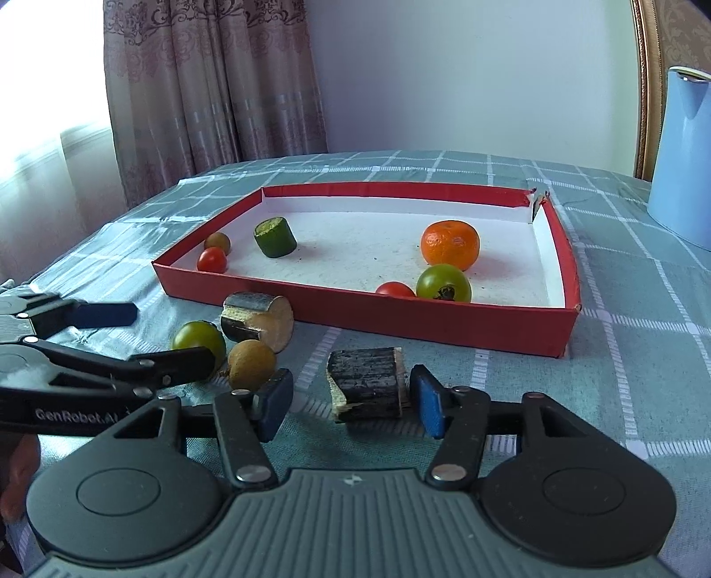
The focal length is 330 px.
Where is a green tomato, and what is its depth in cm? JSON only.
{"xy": [443, 282], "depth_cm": 18.6}
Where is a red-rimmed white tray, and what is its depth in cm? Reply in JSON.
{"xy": [356, 233], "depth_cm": 31.7}
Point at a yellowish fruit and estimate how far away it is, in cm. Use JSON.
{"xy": [253, 362], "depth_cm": 16.2}
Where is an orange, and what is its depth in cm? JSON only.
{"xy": [448, 241], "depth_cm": 23.4}
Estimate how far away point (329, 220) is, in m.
0.348
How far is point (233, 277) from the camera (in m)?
0.213
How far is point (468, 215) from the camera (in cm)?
31.6
